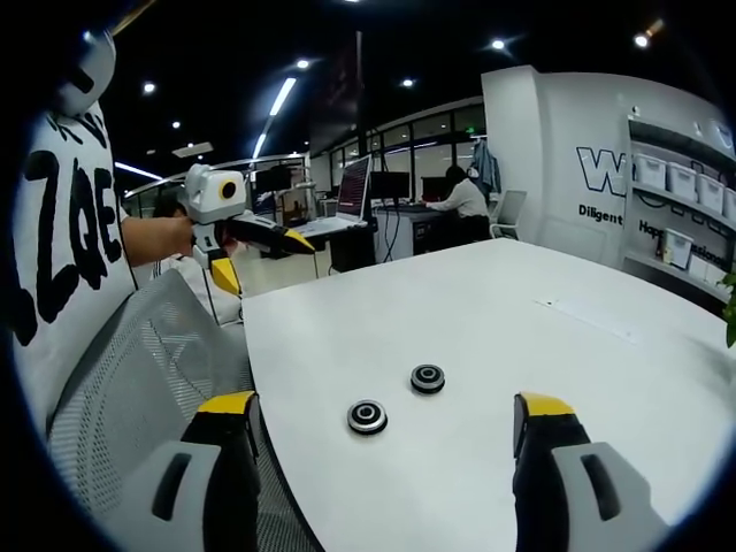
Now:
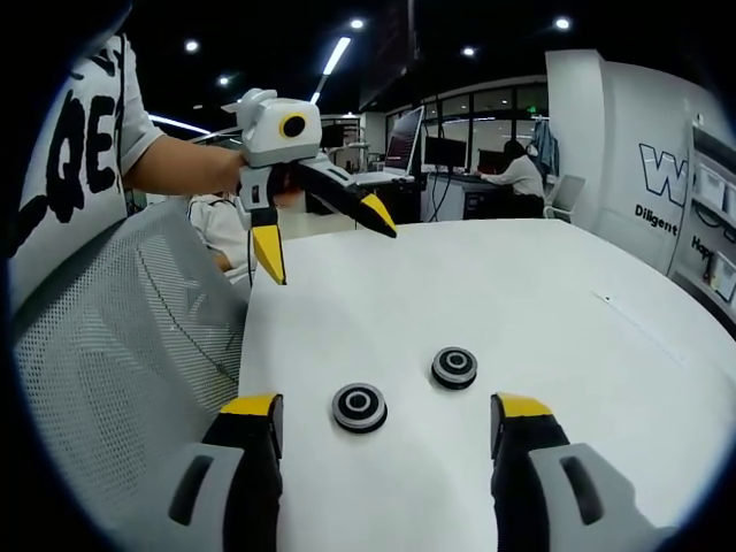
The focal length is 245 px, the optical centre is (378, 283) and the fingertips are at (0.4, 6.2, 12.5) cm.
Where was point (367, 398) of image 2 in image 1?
[372, 409]
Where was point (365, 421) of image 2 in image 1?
[372, 425]
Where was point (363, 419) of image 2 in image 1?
[371, 423]
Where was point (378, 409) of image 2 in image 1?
[381, 416]
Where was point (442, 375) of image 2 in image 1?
[419, 385]
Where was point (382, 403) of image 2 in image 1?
[383, 411]
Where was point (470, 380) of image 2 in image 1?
[441, 385]
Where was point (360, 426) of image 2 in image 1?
[369, 429]
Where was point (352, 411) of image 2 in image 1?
[362, 419]
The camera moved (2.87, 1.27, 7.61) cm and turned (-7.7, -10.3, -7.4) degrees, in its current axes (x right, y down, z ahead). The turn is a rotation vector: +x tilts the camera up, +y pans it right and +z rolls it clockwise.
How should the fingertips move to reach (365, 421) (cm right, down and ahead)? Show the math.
Match in image 1: (372, 425)
Lens distortion: noticeable, but triangulation still works here
Without the rotation = (372, 425) rotated by (7.7, 10.3, 7.4) degrees = (400, 386)
Shift in x = 400 - 365 = 35 px
Pixels from centre = 400 - 378 = 22 px
Depth = (focal length * move right - pixels from centre * move ahead) / shift = (245 * 2.87 - 22 * 7.61) / 35 = (703.15 - 167.42) / 35 = 535.73 / 35 = 15.3 cm
Right of the camera ~ -1.0 cm
Down from the camera ~ 9.7 cm
Offset = (right, down, depth) - fingertips = (-1.0, 9.7, 15.3) - (0.4, 6.2, 12.5) = (-1.4, 3.5, 2.8) cm
Between the fingers? no
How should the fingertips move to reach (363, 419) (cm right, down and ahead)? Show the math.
Match in image 1: (371, 423)
Lens distortion: too large to triangulate
Depth ~ 15.9 cm
Right of the camera ~ -1.1 cm
Down from the camera ~ 9.9 cm
Offset = (right, down, depth) - fingertips = (-1.1, 9.9, 15.9) - (0.4, 6.2, 12.5) = (-1.5, 3.7, 3.4) cm
Between the fingers? no
